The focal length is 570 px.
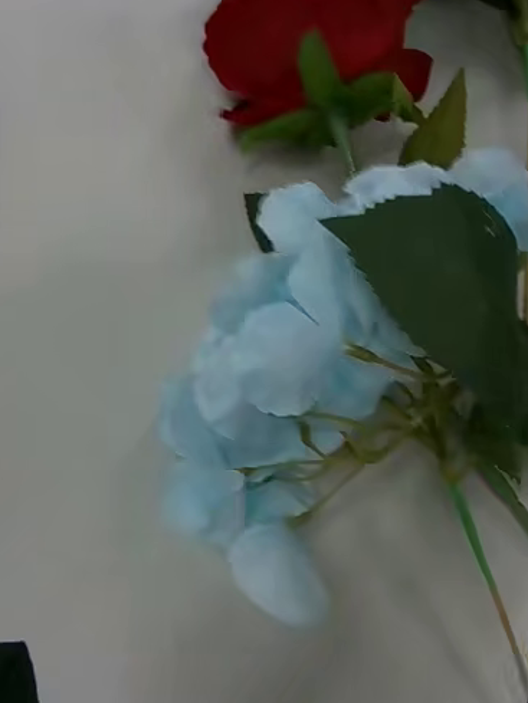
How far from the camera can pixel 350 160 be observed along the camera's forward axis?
0.814 feet

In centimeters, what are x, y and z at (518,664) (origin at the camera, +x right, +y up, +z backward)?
(11.1, -13.8, -23.4)

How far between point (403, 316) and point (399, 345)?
0.02m

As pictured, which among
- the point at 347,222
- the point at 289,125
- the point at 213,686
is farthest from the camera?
the point at 289,125

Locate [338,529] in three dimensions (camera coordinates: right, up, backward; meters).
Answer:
(0.030, -0.072, -0.223)

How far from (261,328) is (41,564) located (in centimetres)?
11.3

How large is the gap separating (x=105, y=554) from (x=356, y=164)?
0.20 metres

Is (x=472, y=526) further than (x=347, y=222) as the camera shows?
Yes

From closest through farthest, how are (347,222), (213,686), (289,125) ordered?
(347,222) < (213,686) < (289,125)

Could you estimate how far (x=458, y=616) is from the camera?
0.23 m

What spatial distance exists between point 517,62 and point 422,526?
26.6cm

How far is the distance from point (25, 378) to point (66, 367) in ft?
0.05

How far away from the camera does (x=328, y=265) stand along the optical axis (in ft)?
0.52

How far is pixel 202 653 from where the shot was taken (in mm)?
198

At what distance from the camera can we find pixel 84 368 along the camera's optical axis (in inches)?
8.22

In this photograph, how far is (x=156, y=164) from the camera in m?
0.24

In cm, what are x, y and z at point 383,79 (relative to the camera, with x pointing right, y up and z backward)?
(4.5, 10.2, -21.4)

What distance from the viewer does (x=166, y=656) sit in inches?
7.63

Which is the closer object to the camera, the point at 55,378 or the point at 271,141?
the point at 55,378

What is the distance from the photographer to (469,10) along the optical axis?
0.32m

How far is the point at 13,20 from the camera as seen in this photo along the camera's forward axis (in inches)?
9.15

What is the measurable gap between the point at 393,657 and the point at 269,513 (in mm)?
80

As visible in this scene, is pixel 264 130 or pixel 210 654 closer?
pixel 210 654
